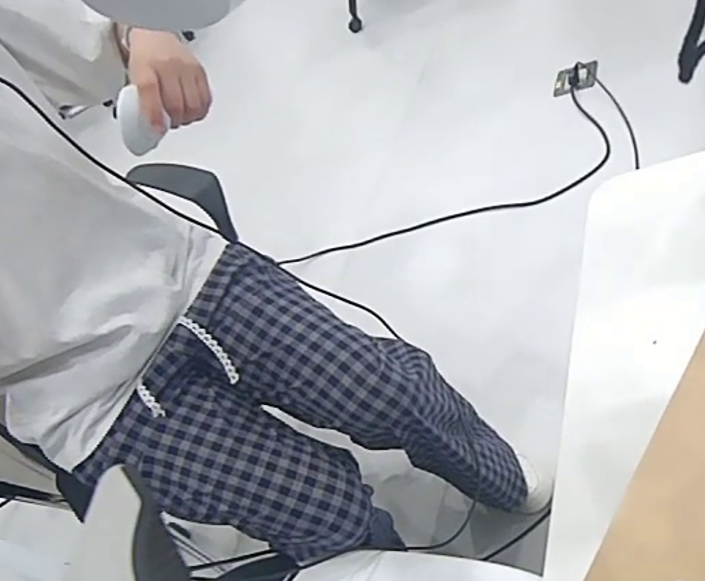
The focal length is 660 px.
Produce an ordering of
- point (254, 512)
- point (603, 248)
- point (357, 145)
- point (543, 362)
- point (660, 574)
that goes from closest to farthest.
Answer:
point (660, 574)
point (603, 248)
point (254, 512)
point (543, 362)
point (357, 145)

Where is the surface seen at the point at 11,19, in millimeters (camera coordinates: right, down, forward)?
(-354, -277, 822)

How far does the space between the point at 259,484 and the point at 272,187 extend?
65.33 inches

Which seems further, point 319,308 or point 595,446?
point 319,308

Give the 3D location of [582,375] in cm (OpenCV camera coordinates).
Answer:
(16.6, 6.1, 46.7)

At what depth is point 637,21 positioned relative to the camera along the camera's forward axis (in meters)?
1.86

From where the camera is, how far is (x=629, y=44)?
71.06 inches

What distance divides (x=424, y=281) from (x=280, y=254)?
60.3 cm

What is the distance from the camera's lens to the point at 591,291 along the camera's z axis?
1.688ft

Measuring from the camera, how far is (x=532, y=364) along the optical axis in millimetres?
1260

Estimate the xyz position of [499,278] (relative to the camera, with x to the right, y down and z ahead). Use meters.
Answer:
(0.315, -0.027, 1.470)

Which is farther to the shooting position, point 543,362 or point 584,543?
point 543,362

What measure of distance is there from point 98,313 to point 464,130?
4.431ft

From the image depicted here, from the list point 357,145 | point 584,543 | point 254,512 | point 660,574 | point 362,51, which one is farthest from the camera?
point 362,51

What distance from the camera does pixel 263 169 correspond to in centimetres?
249.9

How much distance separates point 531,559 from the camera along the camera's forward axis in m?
0.99

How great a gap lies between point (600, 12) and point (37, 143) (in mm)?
1707

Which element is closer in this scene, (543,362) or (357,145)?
(543,362)

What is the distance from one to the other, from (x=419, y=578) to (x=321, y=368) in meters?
0.29

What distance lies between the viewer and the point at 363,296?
67.39 inches

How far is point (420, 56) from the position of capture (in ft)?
7.90

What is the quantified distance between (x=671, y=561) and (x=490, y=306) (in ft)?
4.12

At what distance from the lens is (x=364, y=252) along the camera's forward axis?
182.9 cm
